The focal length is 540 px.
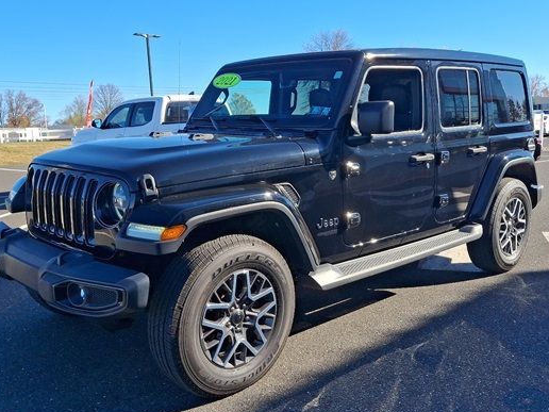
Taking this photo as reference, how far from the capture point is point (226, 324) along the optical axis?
10.0 ft

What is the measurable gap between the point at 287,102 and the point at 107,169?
1604 mm

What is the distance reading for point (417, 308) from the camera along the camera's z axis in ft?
14.1

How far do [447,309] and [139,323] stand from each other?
7.86 feet

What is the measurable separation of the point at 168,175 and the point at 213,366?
3.53 feet

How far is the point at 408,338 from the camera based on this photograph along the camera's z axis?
3.73m

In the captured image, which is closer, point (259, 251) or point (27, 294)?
point (259, 251)

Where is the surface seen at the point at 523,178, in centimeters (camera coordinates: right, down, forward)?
(256, -28, 558)

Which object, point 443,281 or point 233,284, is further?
point 443,281

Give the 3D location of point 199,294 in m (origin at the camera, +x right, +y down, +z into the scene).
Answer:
(-0.40, 0.47, 2.83)

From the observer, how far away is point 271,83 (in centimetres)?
432

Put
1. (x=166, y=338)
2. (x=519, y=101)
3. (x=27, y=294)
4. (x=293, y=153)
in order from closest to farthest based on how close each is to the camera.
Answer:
(x=166, y=338), (x=293, y=153), (x=27, y=294), (x=519, y=101)

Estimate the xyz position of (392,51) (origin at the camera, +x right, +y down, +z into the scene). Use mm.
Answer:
(878, -1152, 4081)

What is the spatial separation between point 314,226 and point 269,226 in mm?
343

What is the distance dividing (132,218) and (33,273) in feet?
2.38

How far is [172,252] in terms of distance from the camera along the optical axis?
281cm

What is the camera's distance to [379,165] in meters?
3.84

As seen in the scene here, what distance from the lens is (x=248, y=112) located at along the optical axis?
13.9ft

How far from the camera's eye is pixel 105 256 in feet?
9.77

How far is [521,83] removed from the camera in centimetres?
559

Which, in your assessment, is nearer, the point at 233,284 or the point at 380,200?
the point at 233,284

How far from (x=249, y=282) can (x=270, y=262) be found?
0.17 metres

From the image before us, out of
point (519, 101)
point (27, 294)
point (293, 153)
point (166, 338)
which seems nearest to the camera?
point (166, 338)
